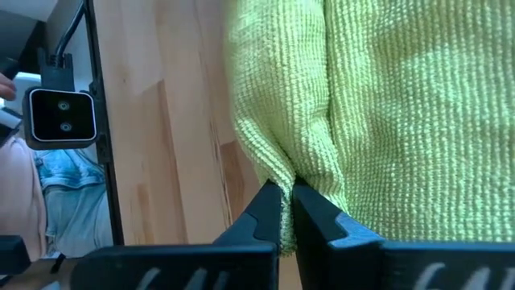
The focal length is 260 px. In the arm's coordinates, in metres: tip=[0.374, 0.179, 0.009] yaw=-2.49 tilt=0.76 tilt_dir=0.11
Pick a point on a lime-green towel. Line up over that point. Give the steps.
Lime-green towel: at (372, 80)
Spot straight below the gripper: (302, 186)
Error right in the image ≈ 0.031 m
Error up in the image ≈ 0.043 m
Image right, in the arm's axes = (cos(yaw), sin(yaw)) = (cos(-2.49), sin(-2.49)) = (-0.795, -0.606)
Image up, in the arm's axes = (-sin(yaw), cos(yaw)) = (0.606, -0.795)
Move = error right · image right + error up · image up = 0.031 · (-0.795, -0.606) + 0.043 · (0.606, -0.795) = (0.001, -0.053) m
New position = tip + move = (0.374, 0.179) + (0.001, -0.053) = (0.375, 0.126) m
Distance to move = √(0.001² + (-0.053)²) = 0.053 m
Already lined up (within 0.02 m)? 0.053 ≥ 0.02, so no
